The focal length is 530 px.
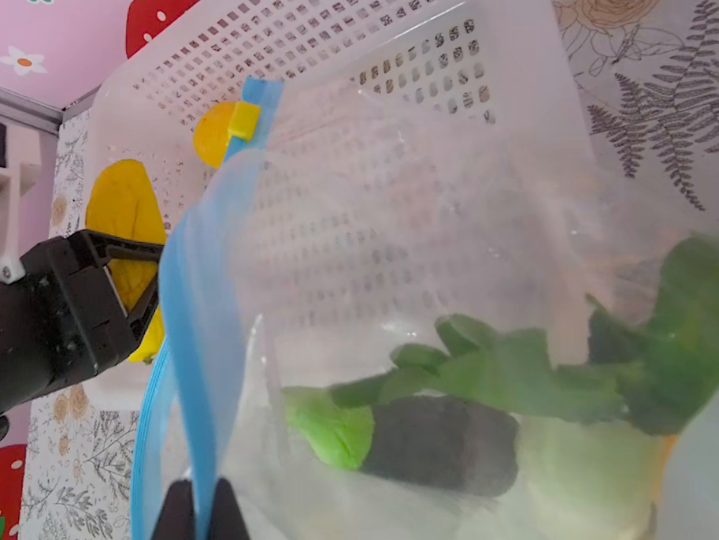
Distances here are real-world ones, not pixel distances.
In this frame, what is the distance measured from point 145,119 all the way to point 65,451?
0.362 meters

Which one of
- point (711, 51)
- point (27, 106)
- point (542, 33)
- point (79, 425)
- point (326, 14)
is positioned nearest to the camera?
point (542, 33)

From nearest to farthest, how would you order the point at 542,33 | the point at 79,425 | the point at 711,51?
the point at 542,33 → the point at 711,51 → the point at 79,425

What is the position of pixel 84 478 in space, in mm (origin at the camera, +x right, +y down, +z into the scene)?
(-287, 209, 525)

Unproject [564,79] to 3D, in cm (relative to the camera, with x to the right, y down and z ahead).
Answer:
(7.7, -7.2, 23.6)

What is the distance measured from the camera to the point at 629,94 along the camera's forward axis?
1.076 ft

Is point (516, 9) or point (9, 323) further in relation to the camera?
point (516, 9)

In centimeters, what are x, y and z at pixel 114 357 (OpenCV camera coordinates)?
(-11.5, 4.0, 23.7)

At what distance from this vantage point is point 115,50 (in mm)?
575

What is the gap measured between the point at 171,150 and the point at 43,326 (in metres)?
0.277

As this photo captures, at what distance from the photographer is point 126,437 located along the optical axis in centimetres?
49.9

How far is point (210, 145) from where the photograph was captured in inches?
16.48

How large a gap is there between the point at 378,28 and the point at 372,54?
0.060 ft

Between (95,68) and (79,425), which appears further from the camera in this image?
(95,68)

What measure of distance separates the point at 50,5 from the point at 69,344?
0.439m

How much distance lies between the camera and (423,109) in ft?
1.201

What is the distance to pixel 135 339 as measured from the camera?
25.3 centimetres

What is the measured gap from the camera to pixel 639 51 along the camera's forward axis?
1.075ft

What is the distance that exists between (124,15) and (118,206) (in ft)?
1.126

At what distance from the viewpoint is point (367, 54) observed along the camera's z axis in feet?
1.338

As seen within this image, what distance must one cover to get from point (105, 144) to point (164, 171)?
6.1 cm

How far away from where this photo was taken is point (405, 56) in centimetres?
39.2
